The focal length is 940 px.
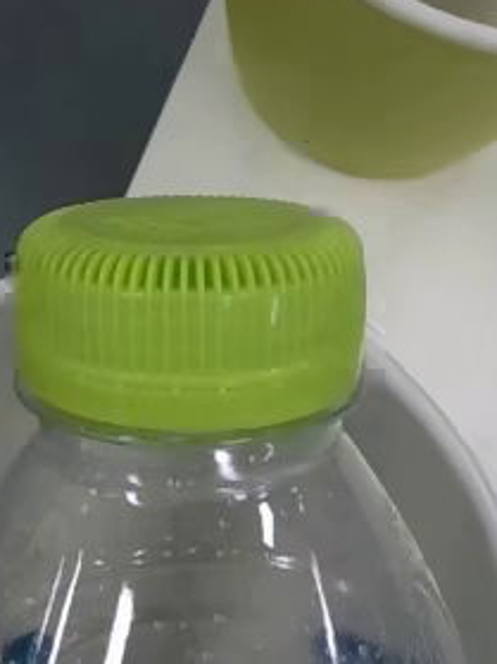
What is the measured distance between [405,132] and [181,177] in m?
0.139

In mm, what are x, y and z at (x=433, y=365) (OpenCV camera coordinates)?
(93, 17, 478)

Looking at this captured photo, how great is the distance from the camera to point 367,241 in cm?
48.2

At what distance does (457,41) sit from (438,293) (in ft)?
0.787

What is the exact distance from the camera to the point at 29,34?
84.3 centimetres

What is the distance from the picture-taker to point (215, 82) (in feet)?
1.583

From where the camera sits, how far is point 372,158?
43.3 cm

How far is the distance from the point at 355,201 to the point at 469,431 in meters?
0.130

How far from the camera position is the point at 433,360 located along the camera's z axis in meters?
0.478

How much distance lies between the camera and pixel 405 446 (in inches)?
10.18

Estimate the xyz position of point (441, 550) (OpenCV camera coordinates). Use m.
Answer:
(0.055, 0.062, 0.266)

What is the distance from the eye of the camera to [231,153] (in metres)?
0.480

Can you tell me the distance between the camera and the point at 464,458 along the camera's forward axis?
24.1cm

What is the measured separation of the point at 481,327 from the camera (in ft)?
1.582

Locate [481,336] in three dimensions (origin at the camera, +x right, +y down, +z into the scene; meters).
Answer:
(0.118, 0.003, 0.482)
